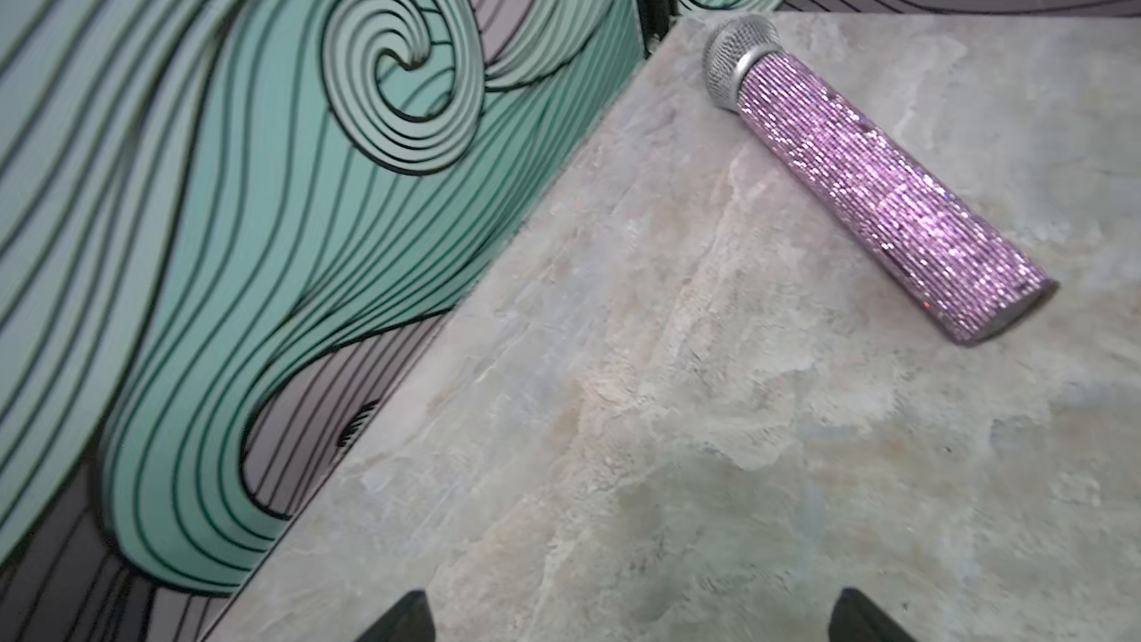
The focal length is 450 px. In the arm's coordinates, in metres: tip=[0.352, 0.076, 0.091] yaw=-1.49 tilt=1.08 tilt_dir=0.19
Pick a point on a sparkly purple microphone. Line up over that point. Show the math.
Sparkly purple microphone: at (959, 267)
Going straight down, the gripper lands at: (675, 640)
Gap right in the image ≈ 0.126 m
Gap up in the image ≈ 0.114 m
Image right, in the arm's axes = (cos(yaw), sin(yaw)) = (cos(-1.49), sin(-1.49)) = (0.081, -0.997)
Image up, in the arm's axes = (-sin(yaw), cos(yaw)) = (0.997, 0.081)
Move = gap right × image right + gap up × image up = 0.126 × (0.081, -0.997) + 0.114 × (0.997, 0.081) = (0.124, -0.116) m
Goal = tip + move = (0.352, 0.076) + (0.124, -0.116) = (0.476, -0.040) m
Distance to move = √(0.124² + (-0.116)²) = 0.170 m
Lined up before moving (within 0.02 m)? 0.170 ≥ 0.02, so no
